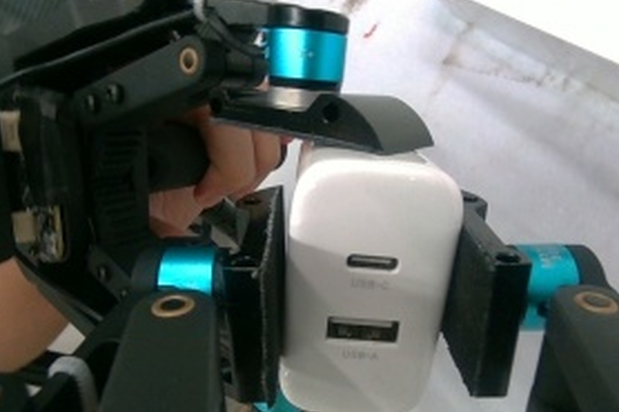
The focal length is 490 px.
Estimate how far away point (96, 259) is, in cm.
13.8
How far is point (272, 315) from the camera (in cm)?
7.9
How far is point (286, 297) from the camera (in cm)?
8.5
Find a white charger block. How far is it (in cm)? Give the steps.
Pixel: (375, 214)
Edge pixels: (289, 276), (446, 290)
Size in pixels = sqrt((446 - 289)**2 + (290 - 276)**2) = 158 px
True size ~ 2.7 cm
Distance = focal length * true size / size in pixels = 490 * 2.7 / 158 = 8.4 cm
